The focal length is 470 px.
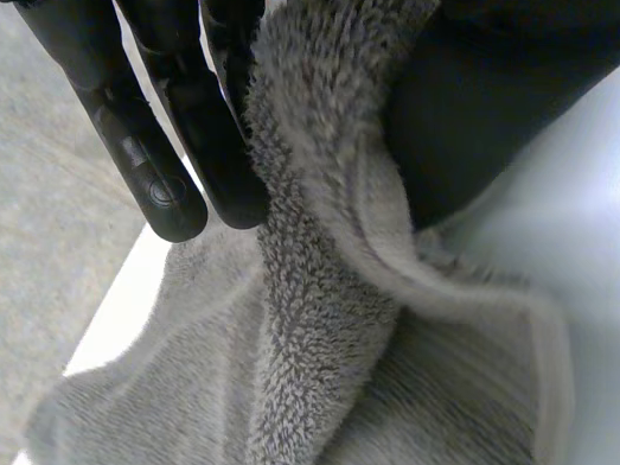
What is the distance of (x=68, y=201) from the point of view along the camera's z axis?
1.888ft

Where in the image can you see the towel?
[314,337]

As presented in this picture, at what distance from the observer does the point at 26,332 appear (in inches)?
21.32

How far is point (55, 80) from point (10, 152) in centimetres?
10.7

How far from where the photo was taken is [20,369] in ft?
1.76

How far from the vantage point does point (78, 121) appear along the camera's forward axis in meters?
0.59

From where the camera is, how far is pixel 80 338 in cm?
57.2

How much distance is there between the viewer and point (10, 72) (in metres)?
0.55

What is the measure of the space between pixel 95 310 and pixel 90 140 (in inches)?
8.57

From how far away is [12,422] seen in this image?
0.53 metres

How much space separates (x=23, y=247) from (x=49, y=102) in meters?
0.18

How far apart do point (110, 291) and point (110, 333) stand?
0.10 meters

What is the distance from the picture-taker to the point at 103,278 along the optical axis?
1.945ft

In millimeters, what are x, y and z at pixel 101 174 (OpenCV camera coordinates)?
(-271, -75, 599)

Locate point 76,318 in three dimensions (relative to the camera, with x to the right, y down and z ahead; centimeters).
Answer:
(-29.1, 10.7, 57.2)
